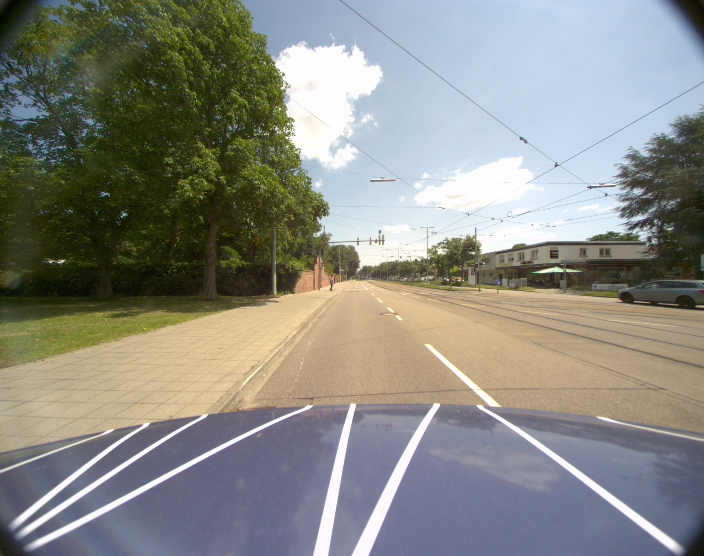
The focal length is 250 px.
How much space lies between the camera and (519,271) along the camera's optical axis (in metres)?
46.8

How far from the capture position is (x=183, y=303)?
12.7m

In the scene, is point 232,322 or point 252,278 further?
point 252,278

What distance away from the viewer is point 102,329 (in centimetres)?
687

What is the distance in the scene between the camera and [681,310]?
11061 millimetres

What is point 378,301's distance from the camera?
47.2 feet

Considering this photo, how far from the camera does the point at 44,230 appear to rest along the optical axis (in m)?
10.2

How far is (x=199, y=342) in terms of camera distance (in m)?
5.85

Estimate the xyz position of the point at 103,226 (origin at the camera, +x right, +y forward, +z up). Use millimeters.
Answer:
(-13807, 13675, 2980)

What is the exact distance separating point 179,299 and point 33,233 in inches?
251

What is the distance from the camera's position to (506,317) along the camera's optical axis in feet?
30.7

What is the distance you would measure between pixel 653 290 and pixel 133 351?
75.8 feet

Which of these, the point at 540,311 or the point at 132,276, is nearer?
the point at 540,311

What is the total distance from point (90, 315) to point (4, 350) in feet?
16.4

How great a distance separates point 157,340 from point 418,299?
13204mm

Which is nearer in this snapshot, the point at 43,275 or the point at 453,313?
the point at 453,313

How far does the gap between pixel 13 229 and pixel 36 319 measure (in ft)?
17.1

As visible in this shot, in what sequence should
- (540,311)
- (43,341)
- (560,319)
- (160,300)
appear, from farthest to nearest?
(160,300) > (540,311) > (560,319) > (43,341)

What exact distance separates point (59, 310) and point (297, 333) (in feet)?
37.5

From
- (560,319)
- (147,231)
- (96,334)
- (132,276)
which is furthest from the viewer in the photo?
(147,231)

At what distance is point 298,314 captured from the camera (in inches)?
404

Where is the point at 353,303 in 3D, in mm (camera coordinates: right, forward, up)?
(9, 15178, -1418)

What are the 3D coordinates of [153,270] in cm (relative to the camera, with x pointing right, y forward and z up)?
(-1489, 1839, 78)
